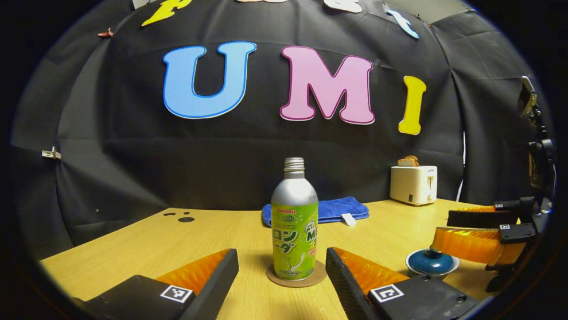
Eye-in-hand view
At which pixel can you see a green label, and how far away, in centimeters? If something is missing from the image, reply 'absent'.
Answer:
(294, 226), 19.1 cm
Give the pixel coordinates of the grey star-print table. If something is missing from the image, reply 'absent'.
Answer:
absent
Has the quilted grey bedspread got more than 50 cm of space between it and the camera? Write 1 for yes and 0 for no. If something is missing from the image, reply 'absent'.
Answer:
absent
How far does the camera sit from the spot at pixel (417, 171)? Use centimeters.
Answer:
52.1 cm
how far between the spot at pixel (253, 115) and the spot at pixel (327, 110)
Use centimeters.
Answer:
22.2 cm
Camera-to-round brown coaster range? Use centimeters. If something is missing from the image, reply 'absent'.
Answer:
19.9 cm
